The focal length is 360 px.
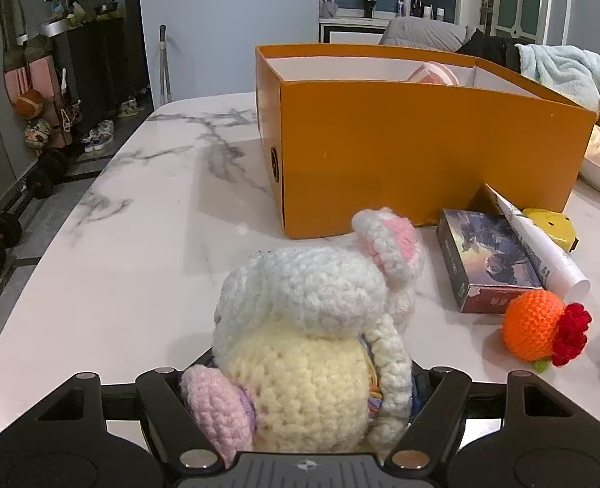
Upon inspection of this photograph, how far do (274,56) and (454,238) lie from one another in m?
0.257

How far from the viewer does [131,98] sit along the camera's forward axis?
9.126 ft

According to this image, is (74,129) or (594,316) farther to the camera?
(74,129)

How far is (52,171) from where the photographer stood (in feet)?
5.905

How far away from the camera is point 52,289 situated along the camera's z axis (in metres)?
0.212

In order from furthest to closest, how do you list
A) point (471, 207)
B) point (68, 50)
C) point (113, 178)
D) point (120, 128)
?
point (120, 128), point (68, 50), point (113, 178), point (471, 207)

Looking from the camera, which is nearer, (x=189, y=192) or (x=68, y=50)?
(x=189, y=192)

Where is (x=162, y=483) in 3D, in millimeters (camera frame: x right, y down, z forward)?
(-24, 41, 50)

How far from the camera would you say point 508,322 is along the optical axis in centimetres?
16.3

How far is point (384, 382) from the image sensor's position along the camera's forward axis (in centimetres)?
10.1

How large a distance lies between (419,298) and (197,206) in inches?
7.29

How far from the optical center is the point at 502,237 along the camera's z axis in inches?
8.50

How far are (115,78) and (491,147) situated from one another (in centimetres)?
313.1

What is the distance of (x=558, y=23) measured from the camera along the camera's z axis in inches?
32.84

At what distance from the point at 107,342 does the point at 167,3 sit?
1.724 meters

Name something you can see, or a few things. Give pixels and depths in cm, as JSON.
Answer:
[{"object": "marble table", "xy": [151, 233], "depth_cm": 25.8}, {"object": "open orange box", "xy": [403, 146], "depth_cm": 21.3}]

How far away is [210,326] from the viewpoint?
19.0 centimetres

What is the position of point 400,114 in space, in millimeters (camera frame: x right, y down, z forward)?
(59, -77, 200)
